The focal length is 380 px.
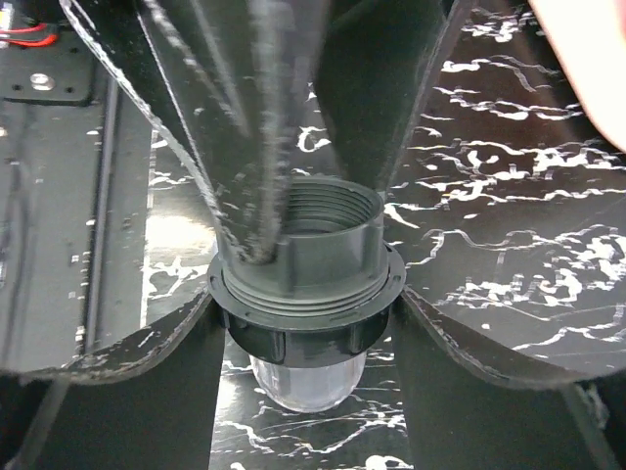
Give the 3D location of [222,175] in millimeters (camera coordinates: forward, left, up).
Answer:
(92, 23, 15)

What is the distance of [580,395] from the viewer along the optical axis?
44 mm

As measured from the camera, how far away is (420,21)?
10.8 centimetres

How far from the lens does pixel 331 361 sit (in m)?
0.117

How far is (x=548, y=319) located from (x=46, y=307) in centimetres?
42.1

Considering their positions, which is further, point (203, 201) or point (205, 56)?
point (203, 201)

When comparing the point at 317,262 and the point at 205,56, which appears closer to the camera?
the point at 205,56

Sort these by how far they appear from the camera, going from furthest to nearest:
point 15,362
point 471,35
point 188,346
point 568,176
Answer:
point 471,35 → point 568,176 → point 15,362 → point 188,346

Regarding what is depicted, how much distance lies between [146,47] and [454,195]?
323 millimetres

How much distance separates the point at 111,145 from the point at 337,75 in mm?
276

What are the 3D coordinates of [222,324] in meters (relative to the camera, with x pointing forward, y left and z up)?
(0.131, 0.032, -0.029)

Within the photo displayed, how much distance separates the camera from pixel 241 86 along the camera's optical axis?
0.075 metres

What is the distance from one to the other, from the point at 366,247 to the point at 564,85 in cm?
44.1

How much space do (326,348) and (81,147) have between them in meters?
0.308

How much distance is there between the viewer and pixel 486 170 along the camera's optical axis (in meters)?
0.379

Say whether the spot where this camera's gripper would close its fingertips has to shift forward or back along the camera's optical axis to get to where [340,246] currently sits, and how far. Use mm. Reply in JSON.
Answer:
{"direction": "back", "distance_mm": 41}

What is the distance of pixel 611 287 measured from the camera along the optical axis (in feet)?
1.207

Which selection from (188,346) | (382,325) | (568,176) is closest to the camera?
(188,346)

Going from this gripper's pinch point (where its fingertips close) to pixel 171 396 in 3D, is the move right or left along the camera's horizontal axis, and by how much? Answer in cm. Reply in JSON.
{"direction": "left", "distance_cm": 3.2}

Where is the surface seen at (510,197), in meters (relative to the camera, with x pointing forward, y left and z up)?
(0.375, -0.190, 0.041)

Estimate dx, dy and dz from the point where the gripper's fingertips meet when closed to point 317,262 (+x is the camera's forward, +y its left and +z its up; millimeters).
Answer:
(-42, -2, 13)

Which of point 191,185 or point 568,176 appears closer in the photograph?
point 191,185

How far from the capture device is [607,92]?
15.60 inches

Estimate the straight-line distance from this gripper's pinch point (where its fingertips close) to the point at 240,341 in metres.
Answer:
0.038

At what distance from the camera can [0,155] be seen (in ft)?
1.004

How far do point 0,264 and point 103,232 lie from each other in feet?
0.240

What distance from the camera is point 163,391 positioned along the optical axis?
83 mm
